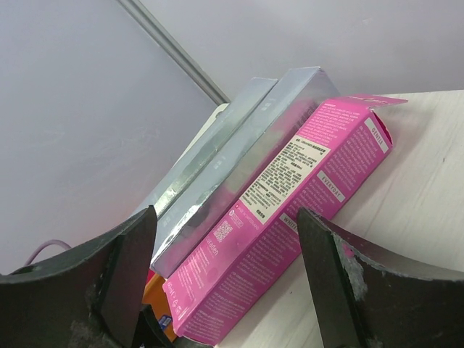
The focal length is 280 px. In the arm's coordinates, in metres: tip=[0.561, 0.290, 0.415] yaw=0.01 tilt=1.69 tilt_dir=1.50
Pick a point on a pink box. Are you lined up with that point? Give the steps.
Pink box: pixel (321, 167)
Where the gripper would land if it went straight down: (243, 228)
Gap right in the image ≈ 0.052 m
Gap up in the image ≈ 0.013 m
Image right, in the arm's axes = (cos(yaw), sin(yaw)) = (cos(0.01), sin(0.01)) = (1.000, 0.010)
Image up, in the arm's axes = (-sin(yaw), cos(yaw)) = (-0.010, 1.000)
Move = gap right × image right + gap up × image up = 0.052 × (1.000, 0.010) + 0.013 × (-0.010, 1.000) = (0.052, 0.014) m
Goal = tip + move = (0.561, 0.290) + (0.052, 0.014) = (0.613, 0.304) m
Distance to move = √(0.052² + 0.014²) = 0.054 m
Lined up (within 0.02 m)? 0.054 ≥ 0.02, so no
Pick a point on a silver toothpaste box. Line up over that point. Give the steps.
Silver toothpaste box: pixel (303, 87)
Where the gripper would land if it went straight down: (243, 228)
Gap right in the image ≈ 0.062 m
Gap up in the image ≈ 0.072 m
Image right, in the arm's axes = (cos(yaw), sin(yaw)) = (cos(0.01), sin(0.01)) = (1.000, 0.010)
Image up, in the arm's axes = (-sin(yaw), cos(yaw)) = (-0.010, 1.000)
Move = gap right × image right + gap up × image up = 0.062 × (1.000, 0.010) + 0.072 × (-0.010, 1.000) = (0.061, 0.073) m
Goal = tip + move = (0.561, 0.290) + (0.061, 0.073) = (0.622, 0.363) m
Distance to move = √(0.061² + 0.073²) = 0.095 m
Lined up before moving (within 0.02 m)? 0.095 ≥ 0.02, so no
